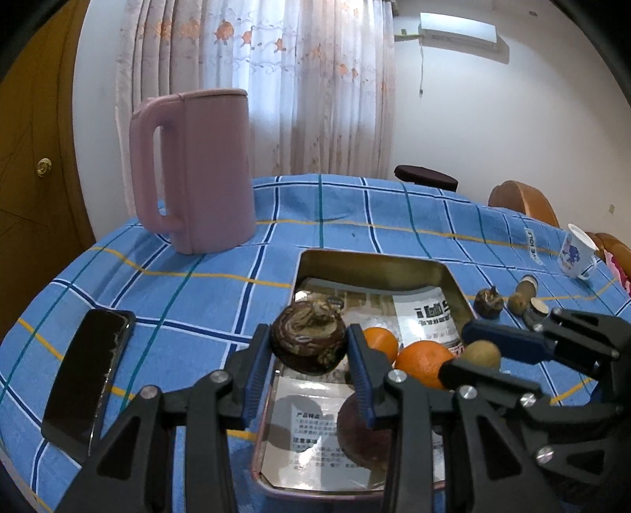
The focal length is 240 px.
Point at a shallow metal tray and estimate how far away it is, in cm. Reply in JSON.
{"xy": [378, 261], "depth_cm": 22.8}
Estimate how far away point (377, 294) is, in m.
0.243
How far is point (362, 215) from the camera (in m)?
0.380
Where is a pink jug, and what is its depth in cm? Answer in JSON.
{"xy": [193, 170], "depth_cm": 24.3}
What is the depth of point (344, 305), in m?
0.230
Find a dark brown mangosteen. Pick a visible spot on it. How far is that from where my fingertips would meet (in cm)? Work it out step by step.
Where the fingertips would meet: pixel (308, 332), depth ≈ 13.1 cm
Dark brown mangosteen: pixel (308, 341), depth ≈ 10.3 cm
Ahead = object depth - fingertip depth = 10.3 - 13.1 = -2.8 cm
Right of the fingertips ≈ 0.0 cm
Down from the fingertips ≈ -0.3 cm
Straight-line distance = √(ahead² + right² + down²) = √((-2.8)² + 0.0² + (-0.3)²) = 2.8 cm
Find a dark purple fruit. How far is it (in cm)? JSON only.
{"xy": [357, 433], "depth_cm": 10.2}
